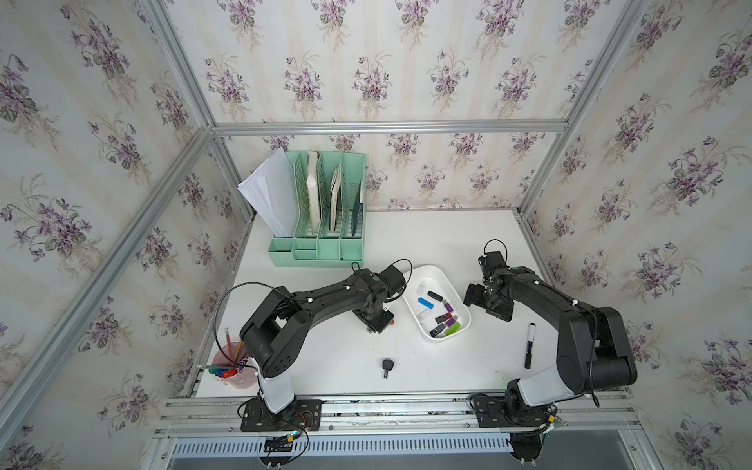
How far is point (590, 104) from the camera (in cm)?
89.6
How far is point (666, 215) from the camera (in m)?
0.679
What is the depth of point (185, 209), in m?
0.870
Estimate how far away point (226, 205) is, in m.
1.089
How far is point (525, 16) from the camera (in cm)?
76.8
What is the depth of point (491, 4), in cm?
75.3
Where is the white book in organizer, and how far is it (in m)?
(312, 181), 0.941 m
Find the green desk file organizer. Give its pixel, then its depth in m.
(331, 185), 1.008 m
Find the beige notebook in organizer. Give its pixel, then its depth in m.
(335, 204), 1.043 m
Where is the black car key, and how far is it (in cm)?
(387, 364), 79.5 cm
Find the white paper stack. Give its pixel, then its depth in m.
(270, 188), 0.965 m
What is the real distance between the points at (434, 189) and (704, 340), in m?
0.867
